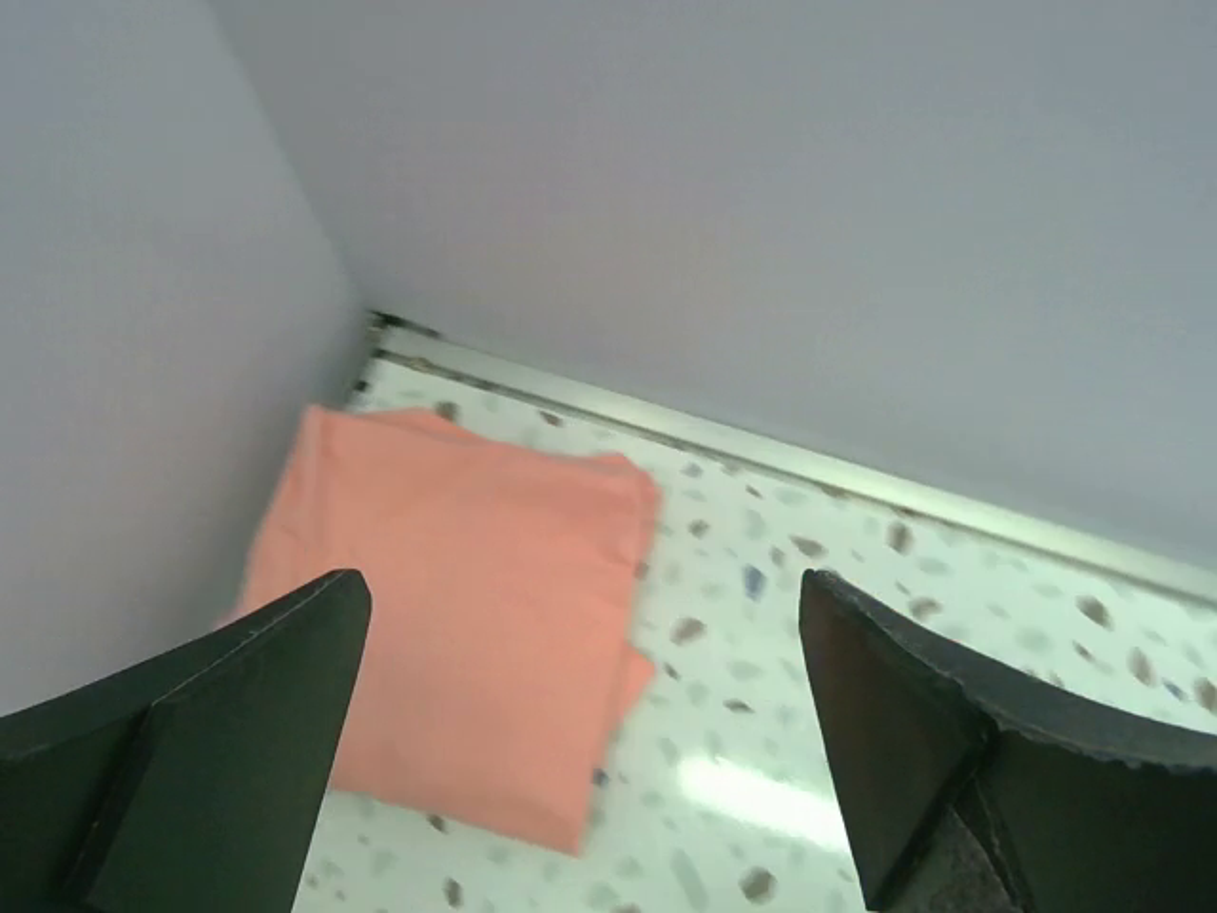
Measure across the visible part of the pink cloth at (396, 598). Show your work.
Actual size ≈ 26.0 cm
Edge pixels: (249, 558), (652, 670)
Apparent size = √((652 − 249)² + (670 − 558)²) = 418 px
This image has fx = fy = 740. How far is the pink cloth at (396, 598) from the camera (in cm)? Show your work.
Distance = focal length × actual size / apparent size = 740 × 26.0 / 418 = 46.0 cm
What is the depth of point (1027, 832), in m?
0.067
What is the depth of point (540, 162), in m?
0.351
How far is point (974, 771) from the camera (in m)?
0.077
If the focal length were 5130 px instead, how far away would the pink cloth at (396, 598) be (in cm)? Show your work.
Distance = focal length × actual size / apparent size = 5130 × 26.0 / 418 = 319.1 cm
